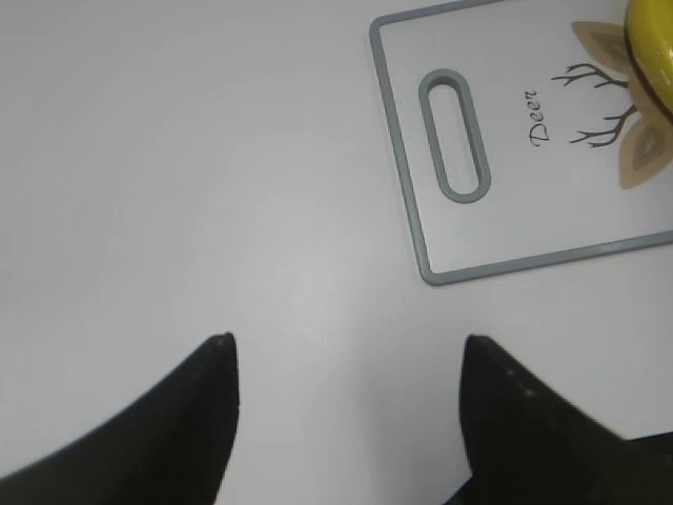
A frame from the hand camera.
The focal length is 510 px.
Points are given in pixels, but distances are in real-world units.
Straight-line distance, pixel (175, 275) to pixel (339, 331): 0.137 m.
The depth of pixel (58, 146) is 0.435 m.
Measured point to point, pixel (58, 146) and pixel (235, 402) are 0.397 m apart.
